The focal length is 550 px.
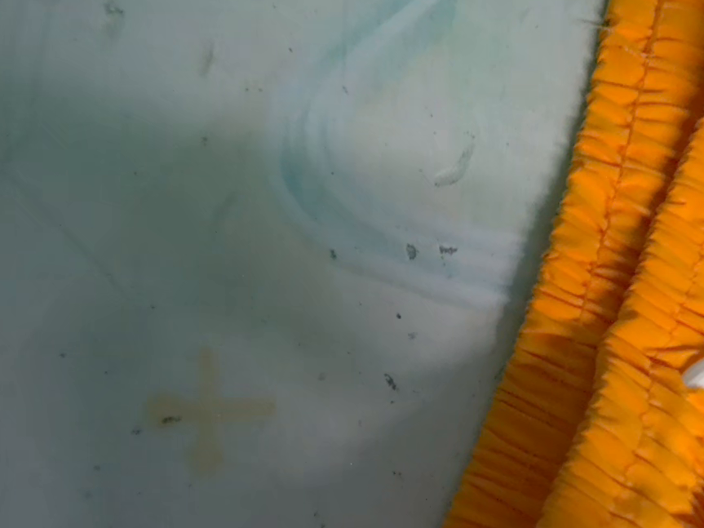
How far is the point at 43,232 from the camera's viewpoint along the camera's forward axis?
0.126 metres

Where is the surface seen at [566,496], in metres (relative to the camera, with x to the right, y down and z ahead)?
(0.043, 0.043, 0.099)

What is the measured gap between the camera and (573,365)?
0.124m

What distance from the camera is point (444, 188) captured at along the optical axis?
14.2cm

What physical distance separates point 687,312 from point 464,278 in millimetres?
55

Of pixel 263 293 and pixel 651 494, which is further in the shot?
pixel 263 293

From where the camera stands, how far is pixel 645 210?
137 millimetres

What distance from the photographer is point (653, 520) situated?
96 millimetres

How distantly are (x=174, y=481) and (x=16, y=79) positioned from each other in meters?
0.079

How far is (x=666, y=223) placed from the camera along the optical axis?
12.5 cm

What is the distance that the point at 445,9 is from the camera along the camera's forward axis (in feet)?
0.497

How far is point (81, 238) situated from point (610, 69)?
0.434 feet

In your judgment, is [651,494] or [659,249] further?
[659,249]

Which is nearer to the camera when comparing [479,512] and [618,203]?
[479,512]

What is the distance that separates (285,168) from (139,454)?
0.214 ft

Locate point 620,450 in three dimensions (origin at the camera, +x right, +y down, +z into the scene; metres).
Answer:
(0.056, 0.036, 0.103)

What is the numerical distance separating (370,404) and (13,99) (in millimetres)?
88

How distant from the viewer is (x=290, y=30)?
14.3 cm

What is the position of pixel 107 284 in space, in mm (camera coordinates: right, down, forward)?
(-48, 5, 126)

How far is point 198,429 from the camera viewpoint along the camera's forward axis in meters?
0.121
